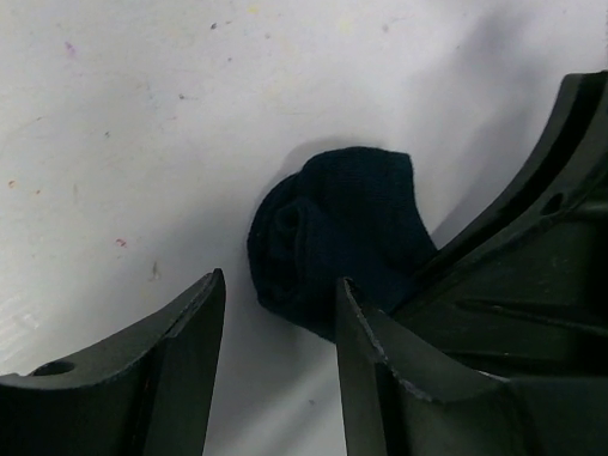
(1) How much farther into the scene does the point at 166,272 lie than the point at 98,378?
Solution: 3.8 in
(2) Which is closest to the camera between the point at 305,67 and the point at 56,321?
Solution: the point at 56,321
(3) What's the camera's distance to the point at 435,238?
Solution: 8.7 in
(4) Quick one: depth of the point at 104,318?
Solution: 6.0 in
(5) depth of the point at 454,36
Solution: 9.2 in
